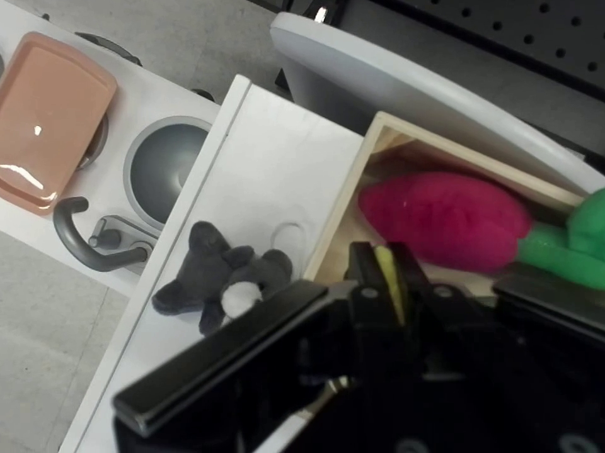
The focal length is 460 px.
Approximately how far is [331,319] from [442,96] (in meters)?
0.12

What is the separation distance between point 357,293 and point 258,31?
1.01 metres

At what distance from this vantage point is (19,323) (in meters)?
1.11

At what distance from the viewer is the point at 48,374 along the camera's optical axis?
43.85 inches

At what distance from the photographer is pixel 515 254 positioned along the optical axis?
19.4 centimetres

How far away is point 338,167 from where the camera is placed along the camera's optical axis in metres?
0.25

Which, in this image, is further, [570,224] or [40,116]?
[40,116]

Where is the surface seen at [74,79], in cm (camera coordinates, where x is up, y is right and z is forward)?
(19.3, -29.8, 60.5)

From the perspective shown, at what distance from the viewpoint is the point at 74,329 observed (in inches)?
43.30

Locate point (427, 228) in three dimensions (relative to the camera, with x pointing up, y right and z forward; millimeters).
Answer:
(-1, 51, 190)

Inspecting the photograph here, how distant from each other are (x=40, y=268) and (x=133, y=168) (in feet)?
2.12

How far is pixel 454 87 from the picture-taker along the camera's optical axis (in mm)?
191

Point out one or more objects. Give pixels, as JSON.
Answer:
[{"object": "plushy", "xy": [394, 284]}]

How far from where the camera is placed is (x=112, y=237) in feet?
1.98

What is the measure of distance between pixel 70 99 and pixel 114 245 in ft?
0.66

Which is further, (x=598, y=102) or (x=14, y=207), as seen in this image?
(x=14, y=207)

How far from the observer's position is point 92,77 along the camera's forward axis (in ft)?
1.98

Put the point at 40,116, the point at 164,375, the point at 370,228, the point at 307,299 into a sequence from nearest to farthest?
1. the point at 164,375
2. the point at 307,299
3. the point at 370,228
4. the point at 40,116
